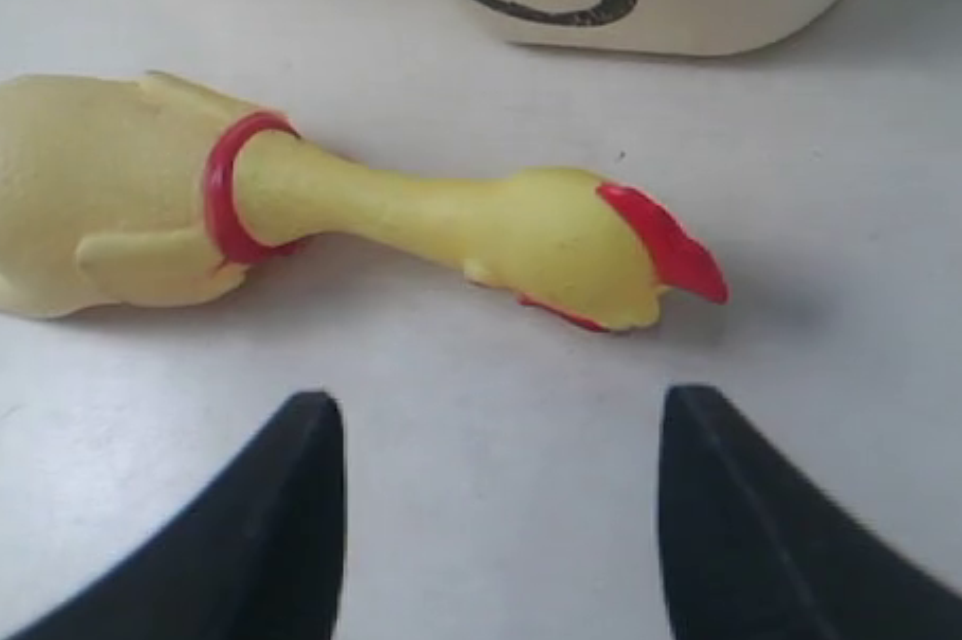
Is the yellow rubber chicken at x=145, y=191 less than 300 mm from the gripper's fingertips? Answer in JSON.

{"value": true}

